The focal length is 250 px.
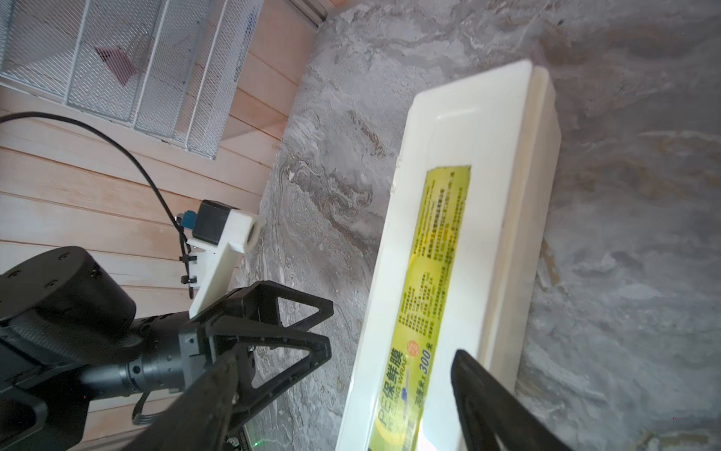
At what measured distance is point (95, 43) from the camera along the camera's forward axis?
0.357 m

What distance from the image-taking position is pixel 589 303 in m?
0.164

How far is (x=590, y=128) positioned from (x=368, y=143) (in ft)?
0.750

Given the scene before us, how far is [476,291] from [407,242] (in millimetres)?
52

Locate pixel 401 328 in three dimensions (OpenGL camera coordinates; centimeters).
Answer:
(3.7, -6.6, -16.8)

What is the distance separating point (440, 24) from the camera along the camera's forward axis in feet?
0.980

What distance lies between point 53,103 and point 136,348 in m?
0.463

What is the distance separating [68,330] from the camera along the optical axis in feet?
0.502

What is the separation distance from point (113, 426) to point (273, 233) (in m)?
0.592

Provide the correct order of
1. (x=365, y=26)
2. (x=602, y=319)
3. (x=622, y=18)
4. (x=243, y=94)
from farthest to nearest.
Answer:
(x=243, y=94) > (x=365, y=26) > (x=622, y=18) > (x=602, y=319)

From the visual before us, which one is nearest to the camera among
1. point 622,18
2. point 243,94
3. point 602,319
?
point 602,319

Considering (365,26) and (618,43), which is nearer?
(618,43)

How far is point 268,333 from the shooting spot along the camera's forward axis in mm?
166

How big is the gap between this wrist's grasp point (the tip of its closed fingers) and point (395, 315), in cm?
8.4

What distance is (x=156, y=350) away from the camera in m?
0.182

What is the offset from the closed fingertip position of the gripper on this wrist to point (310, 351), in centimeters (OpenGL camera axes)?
(-2.5, -3.0, -7.5)

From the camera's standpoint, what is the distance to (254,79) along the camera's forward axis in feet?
1.733

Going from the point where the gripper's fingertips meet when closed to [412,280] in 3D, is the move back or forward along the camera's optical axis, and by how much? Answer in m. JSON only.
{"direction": "forward", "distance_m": 0.073}

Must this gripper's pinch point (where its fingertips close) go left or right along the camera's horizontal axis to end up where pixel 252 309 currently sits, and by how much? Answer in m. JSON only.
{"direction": "left", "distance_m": 0.086}

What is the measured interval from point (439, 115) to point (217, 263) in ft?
0.629

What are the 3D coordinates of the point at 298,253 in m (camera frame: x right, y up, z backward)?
(-0.081, -0.048, -0.429)

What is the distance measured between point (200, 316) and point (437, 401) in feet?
0.547

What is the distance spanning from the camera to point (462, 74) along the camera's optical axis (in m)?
0.265

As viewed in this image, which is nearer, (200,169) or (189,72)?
(189,72)

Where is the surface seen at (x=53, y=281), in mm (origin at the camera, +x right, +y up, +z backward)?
(-171, -32, -147)

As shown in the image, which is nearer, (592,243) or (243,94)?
(592,243)

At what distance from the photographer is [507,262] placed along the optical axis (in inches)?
5.39
